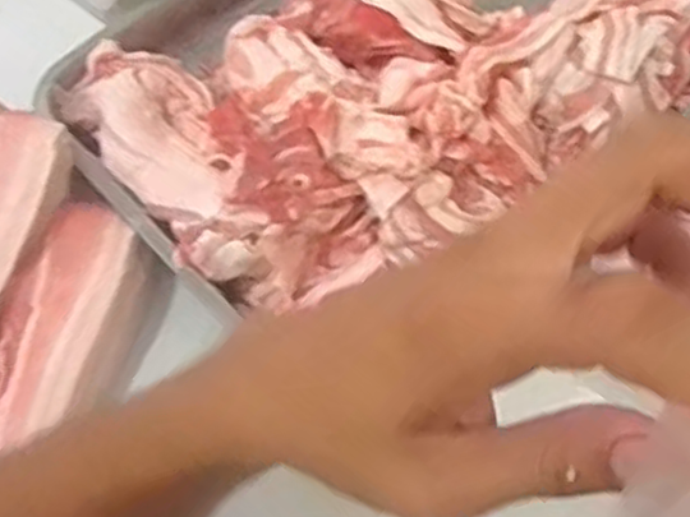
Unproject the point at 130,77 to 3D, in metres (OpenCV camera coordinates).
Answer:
(-0.154, -0.130, 0.649)

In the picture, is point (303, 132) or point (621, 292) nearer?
point (621, 292)

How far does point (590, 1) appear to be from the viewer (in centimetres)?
66.4

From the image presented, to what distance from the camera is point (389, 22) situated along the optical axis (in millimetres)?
630

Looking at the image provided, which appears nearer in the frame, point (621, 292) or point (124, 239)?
point (621, 292)

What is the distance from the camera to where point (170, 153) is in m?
0.627

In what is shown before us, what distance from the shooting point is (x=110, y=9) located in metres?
0.729

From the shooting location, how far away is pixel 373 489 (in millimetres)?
229

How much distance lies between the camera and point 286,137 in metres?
0.588

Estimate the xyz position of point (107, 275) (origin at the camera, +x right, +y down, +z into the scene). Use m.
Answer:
(-0.154, 0.011, 0.576)

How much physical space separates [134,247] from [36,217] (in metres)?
0.063

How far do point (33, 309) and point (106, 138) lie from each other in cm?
14.4

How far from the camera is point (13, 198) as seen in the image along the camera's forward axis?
22.24 inches

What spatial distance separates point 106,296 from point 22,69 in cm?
25.6

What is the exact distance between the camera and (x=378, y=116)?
58.7 centimetres

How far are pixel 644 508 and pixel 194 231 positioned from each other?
414 millimetres

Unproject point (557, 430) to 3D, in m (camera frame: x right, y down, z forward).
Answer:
(0.051, 0.042, 0.210)

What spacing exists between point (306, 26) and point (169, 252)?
203 mm

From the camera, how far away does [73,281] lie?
0.571 meters

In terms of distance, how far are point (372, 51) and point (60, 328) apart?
0.288 metres
